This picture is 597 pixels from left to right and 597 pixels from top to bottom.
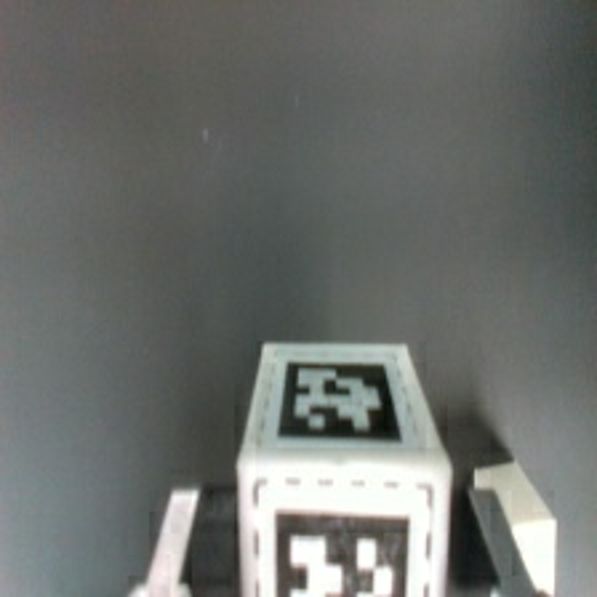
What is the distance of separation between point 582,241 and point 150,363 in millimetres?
194

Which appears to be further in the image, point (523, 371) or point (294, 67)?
point (523, 371)

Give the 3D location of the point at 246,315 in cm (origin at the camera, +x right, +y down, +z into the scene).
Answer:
(-2.5, 0.5, 18.4)

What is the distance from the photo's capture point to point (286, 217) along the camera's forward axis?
180 mm

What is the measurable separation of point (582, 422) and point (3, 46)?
267 millimetres

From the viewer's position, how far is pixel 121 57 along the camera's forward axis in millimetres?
168

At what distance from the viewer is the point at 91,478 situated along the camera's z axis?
19.0cm

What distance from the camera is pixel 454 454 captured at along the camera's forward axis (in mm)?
198

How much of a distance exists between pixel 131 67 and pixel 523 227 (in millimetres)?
170

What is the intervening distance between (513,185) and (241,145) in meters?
0.117

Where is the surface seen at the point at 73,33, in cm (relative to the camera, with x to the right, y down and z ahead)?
(-9.0, -5.8, 16.6)

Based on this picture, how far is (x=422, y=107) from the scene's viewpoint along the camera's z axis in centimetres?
17.7

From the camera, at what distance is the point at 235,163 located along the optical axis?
0.176 metres

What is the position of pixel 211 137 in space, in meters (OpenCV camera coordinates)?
(-0.038, -0.036, 0.174)

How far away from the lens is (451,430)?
196 mm

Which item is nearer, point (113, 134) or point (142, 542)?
point (113, 134)

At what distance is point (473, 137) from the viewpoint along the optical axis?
0.179m

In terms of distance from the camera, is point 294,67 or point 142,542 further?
point 142,542

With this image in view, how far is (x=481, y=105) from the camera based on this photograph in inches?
7.00

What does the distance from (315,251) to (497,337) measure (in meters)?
0.086

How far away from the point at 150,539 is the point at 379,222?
0.132 metres
